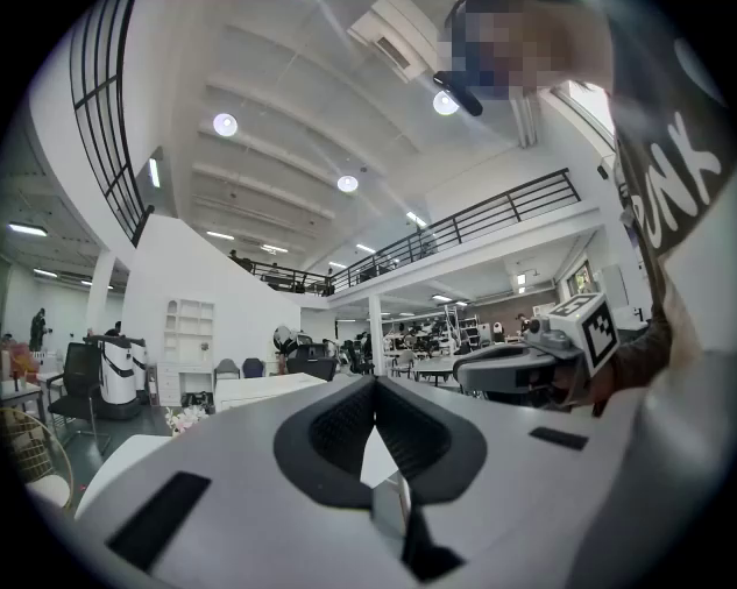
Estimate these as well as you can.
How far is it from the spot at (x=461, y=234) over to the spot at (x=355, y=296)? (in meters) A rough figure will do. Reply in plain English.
They're about 3.3 meters apart.
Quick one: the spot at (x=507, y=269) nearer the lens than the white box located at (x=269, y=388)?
no
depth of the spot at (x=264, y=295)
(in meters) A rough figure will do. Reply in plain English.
3.7 meters.
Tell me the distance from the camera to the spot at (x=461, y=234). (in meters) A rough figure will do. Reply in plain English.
Somewhere near 3.3 meters.
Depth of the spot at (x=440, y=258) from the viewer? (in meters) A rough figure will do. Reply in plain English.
The spot at (x=440, y=258) sits about 3.3 meters away.
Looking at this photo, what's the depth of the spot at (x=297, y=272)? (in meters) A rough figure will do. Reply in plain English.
The spot at (x=297, y=272) sits about 5.8 meters away.
